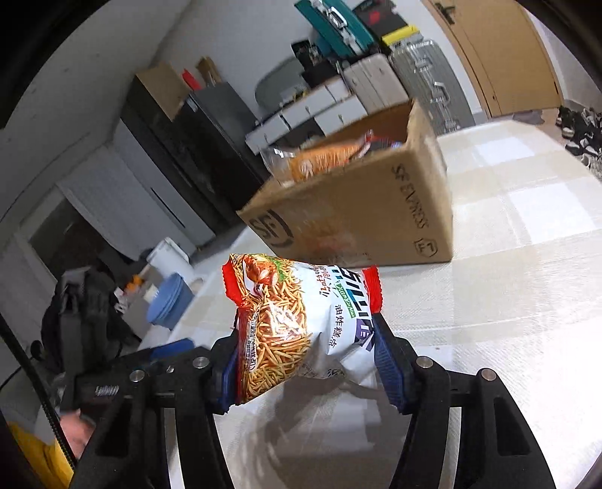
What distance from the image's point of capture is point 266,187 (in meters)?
0.298

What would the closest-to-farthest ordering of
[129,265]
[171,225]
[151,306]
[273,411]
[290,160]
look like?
[273,411] → [290,160] → [151,306] → [129,265] → [171,225]

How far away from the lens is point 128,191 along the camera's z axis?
2747mm

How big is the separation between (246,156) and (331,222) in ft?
7.061

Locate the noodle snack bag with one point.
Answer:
[297,324]

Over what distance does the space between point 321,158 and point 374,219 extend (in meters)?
0.090

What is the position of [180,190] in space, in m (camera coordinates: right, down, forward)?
(-1.830, -0.984, 2.739)

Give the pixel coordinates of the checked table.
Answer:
(527,263)

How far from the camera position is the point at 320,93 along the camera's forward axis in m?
1.358

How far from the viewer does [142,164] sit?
100.63 inches

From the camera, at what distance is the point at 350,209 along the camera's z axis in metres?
0.184

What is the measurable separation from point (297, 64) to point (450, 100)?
1.309m

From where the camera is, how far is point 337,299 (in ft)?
0.378

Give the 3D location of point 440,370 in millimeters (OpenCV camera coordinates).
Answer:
(48, 41, 70)

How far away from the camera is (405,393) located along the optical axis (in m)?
0.066

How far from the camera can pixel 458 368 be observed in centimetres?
11.4

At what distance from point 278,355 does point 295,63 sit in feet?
7.413

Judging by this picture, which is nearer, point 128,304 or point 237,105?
point 128,304

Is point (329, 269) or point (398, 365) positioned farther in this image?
point (329, 269)
